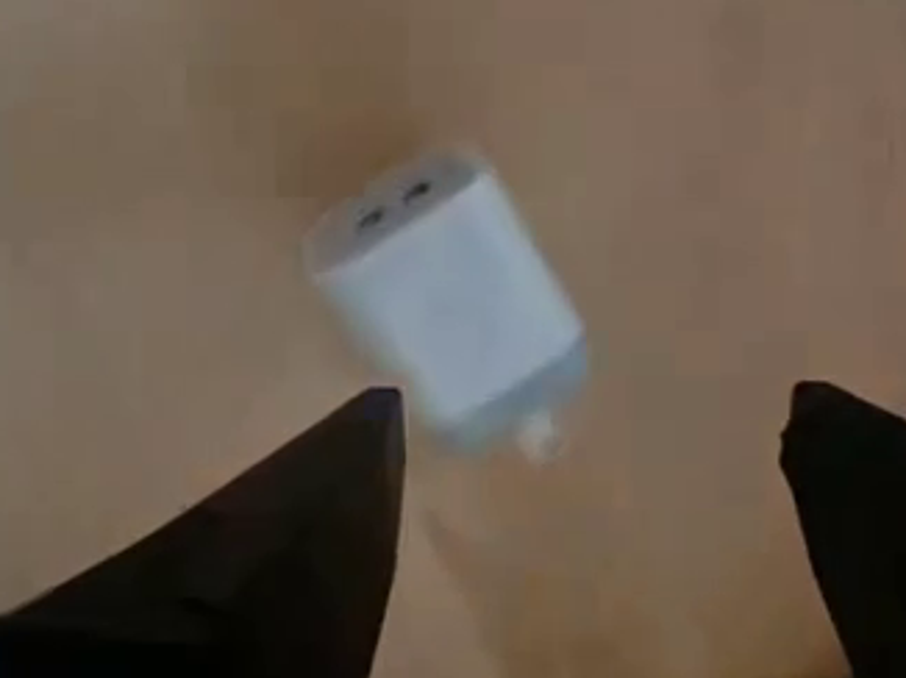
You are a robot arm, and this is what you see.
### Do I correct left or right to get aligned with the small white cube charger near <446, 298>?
left

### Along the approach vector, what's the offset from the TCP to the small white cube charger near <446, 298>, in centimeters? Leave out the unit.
2.6

